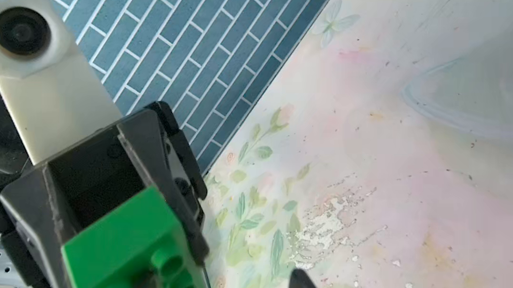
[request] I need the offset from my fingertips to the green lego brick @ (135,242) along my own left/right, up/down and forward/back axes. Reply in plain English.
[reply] Go 2.2 cm to the left, 1.7 cm up and 0.1 cm back.
